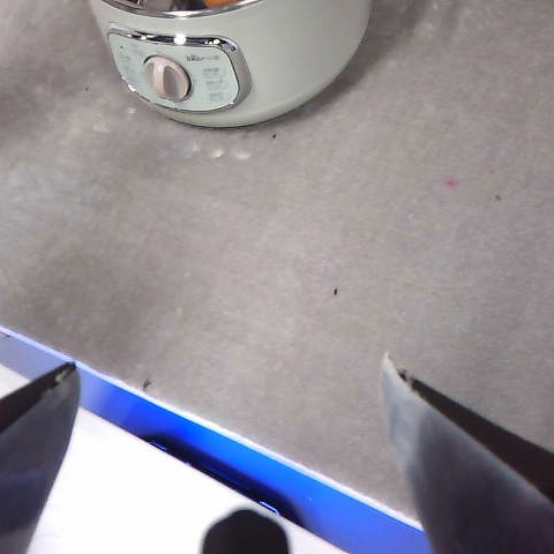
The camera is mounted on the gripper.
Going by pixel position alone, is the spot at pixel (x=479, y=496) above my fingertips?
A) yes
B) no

B

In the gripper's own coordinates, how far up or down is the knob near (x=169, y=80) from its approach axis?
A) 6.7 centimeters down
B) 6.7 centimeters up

B

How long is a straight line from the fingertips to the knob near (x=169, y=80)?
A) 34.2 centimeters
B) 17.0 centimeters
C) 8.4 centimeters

A

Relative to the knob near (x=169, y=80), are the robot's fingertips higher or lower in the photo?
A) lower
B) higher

A

